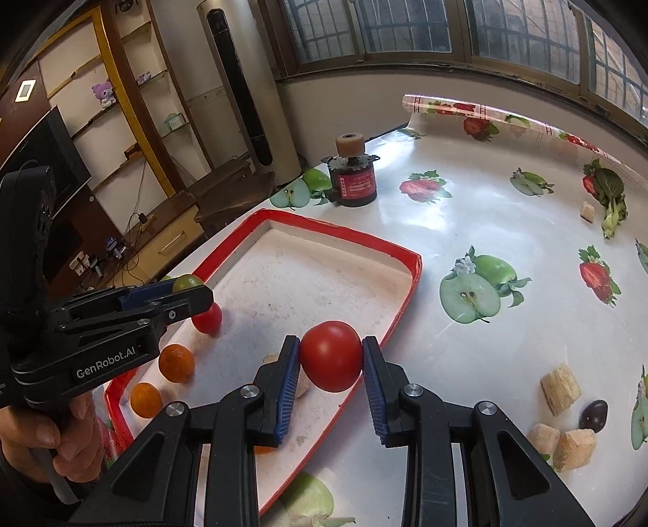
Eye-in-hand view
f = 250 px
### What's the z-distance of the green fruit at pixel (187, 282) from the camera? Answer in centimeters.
16.6 centimeters

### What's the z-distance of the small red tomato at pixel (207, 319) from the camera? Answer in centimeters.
21.5 centimeters

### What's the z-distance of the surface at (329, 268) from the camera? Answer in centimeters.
25.2 centimeters

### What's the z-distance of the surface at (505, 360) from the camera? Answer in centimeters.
15.1 centimeters

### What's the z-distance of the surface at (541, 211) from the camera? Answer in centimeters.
24.6 centimeters

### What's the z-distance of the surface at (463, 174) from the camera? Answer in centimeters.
33.1 centimeters

